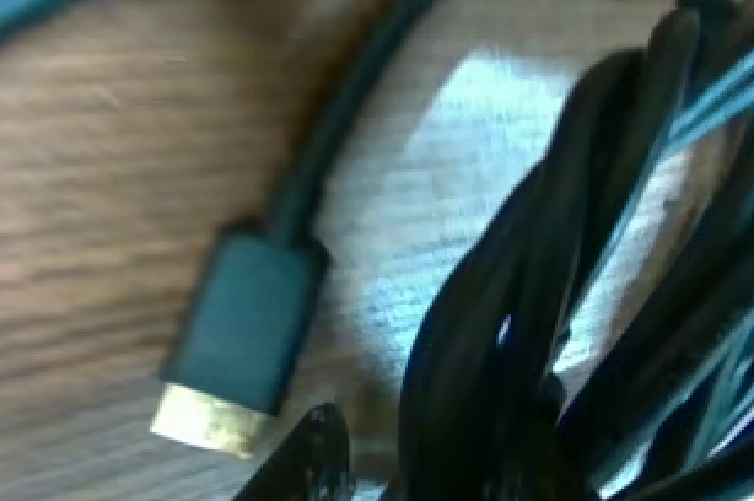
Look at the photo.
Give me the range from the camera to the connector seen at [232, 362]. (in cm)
10.4 centimetres
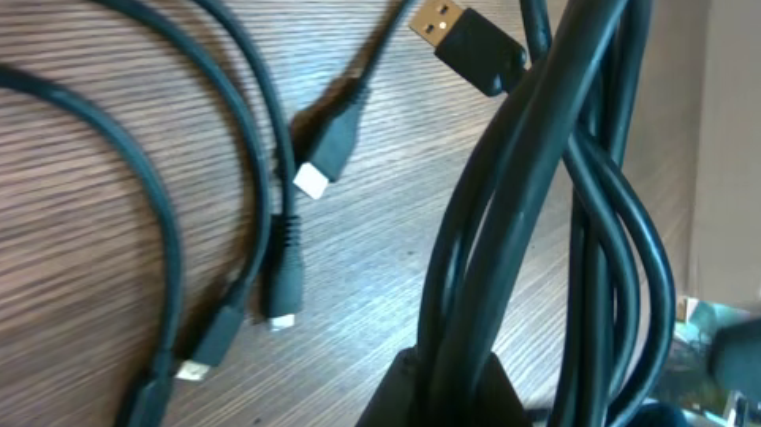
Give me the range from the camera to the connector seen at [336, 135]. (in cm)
20.4 centimetres
